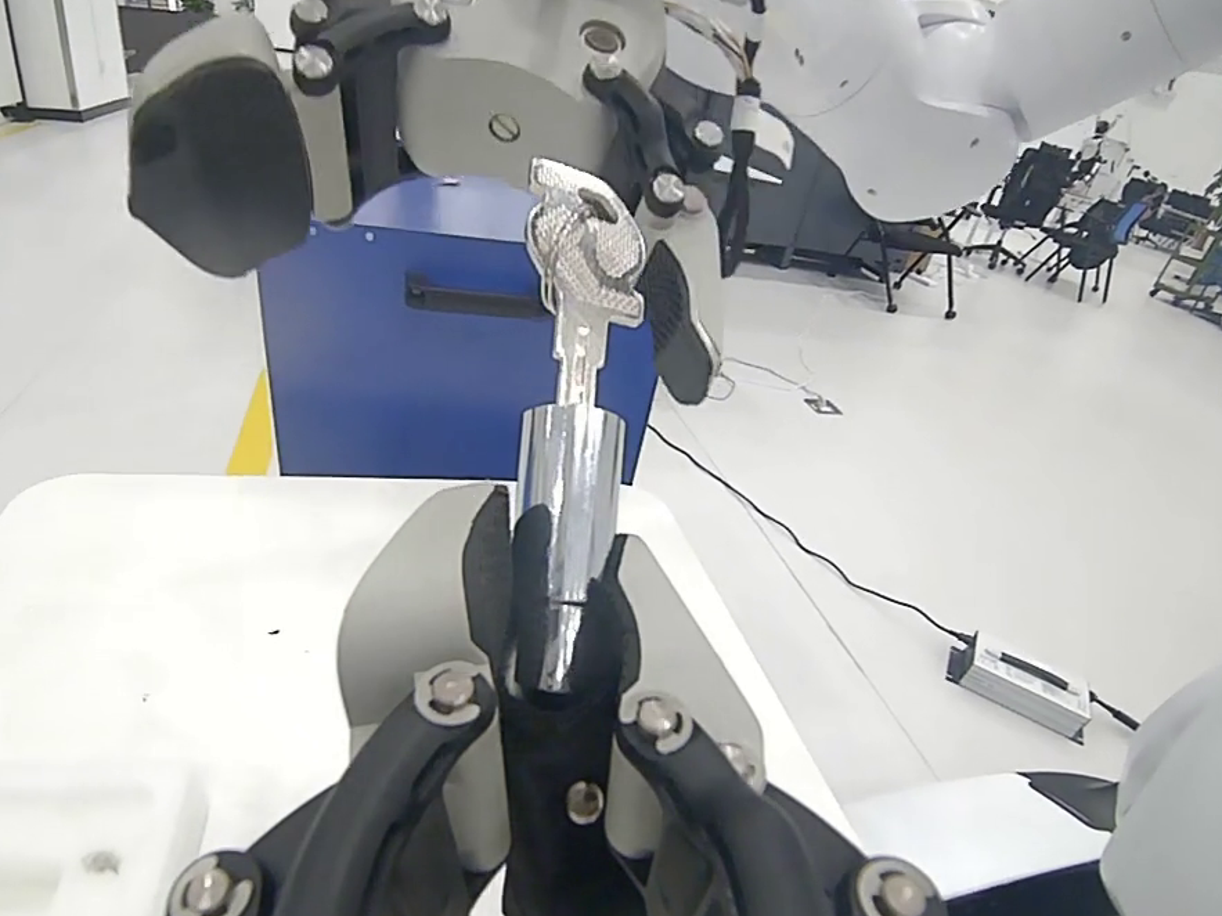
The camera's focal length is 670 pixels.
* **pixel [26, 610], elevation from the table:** 0.0 inches
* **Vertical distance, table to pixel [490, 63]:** 14.0 inches
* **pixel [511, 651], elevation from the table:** 10.9 inches
